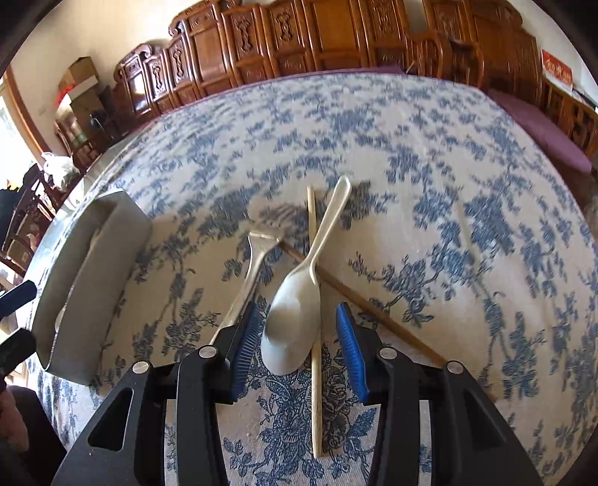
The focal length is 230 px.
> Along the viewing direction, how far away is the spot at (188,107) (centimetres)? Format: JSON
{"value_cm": 53.9}
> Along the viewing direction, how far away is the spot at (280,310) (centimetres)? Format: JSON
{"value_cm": 12.0}
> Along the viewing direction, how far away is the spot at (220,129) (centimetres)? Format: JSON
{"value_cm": 33.7}
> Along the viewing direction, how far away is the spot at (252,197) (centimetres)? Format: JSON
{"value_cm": 20.6}
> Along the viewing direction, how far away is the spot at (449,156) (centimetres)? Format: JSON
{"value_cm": 18.8}
